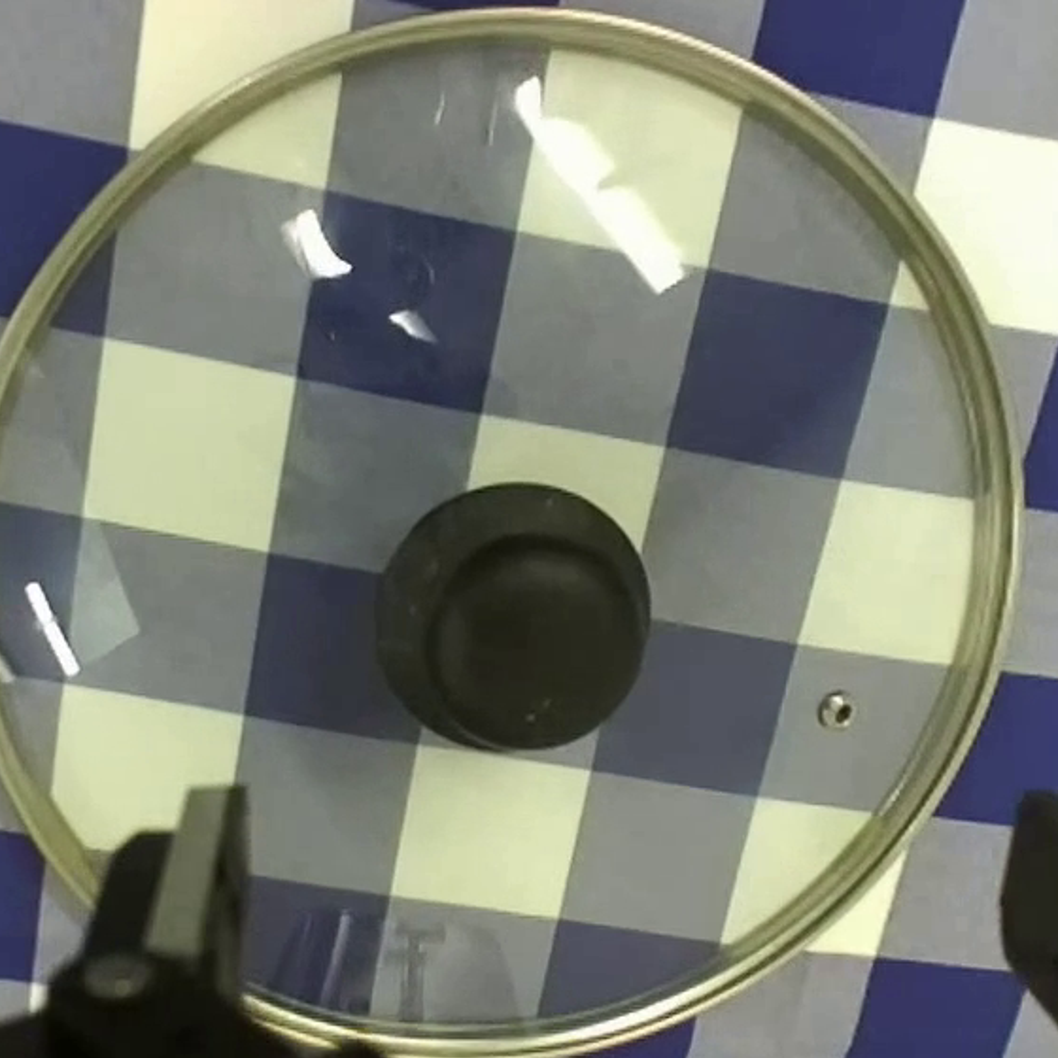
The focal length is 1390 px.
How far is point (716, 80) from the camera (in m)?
0.296
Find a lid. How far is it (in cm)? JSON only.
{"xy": [486, 494], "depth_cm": 28.9}
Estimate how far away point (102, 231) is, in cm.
30.2
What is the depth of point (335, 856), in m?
0.350
